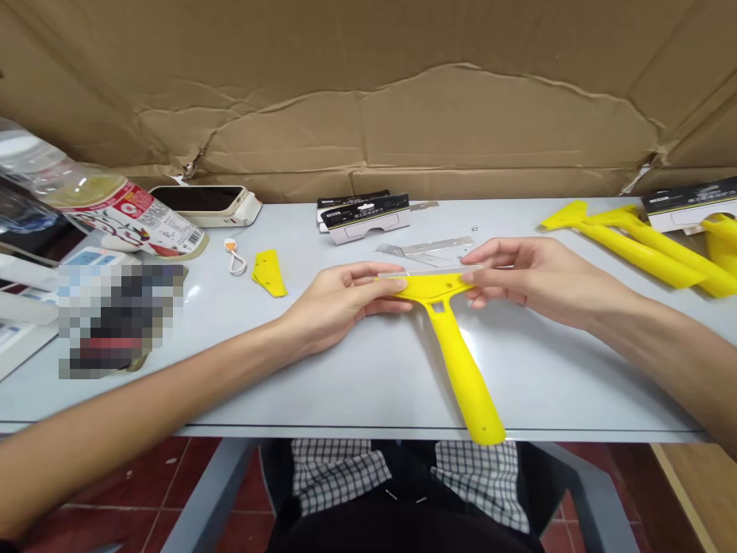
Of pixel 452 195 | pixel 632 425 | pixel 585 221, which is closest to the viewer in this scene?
pixel 632 425

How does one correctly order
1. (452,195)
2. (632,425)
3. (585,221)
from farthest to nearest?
(452,195)
(585,221)
(632,425)

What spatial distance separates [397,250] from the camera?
334 millimetres

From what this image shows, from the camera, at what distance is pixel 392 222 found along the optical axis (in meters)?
0.34

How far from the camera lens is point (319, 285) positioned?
0.24 metres

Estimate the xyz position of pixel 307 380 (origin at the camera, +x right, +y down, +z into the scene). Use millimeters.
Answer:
(-56, 131, 249)

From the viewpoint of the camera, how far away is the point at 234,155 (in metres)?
0.38

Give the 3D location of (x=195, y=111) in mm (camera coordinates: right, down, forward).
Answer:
(-211, -272, 334)

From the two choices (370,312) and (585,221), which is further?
(585,221)

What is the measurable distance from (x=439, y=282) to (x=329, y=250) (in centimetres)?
17.6

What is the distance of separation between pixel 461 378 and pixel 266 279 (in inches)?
10.37

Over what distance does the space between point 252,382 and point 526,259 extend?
0.28 meters

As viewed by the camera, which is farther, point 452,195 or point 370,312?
point 452,195

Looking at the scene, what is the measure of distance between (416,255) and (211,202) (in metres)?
0.38

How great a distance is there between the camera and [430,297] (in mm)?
234

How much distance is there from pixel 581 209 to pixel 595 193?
0.09 m

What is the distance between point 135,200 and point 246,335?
0.24 m

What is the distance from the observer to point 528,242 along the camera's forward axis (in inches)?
8.19

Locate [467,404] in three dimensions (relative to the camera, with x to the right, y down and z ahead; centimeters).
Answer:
(8.1, 13.8, 20.2)

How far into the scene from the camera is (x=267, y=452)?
456 millimetres

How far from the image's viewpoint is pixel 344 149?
35.0cm

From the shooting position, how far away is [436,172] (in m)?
0.36
